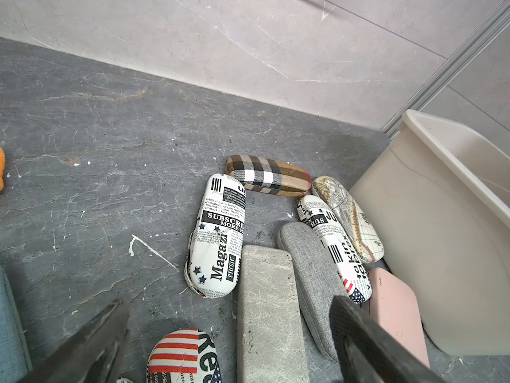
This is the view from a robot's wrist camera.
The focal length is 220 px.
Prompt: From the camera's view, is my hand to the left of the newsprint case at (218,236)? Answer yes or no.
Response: no

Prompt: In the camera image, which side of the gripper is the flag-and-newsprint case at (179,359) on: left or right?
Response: left

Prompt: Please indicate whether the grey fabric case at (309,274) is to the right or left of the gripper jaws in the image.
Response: right

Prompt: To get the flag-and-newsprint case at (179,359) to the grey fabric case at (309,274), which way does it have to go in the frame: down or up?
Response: up

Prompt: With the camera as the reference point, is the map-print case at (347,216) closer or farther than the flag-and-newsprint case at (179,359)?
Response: farther

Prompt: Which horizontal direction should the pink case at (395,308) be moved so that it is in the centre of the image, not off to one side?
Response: left

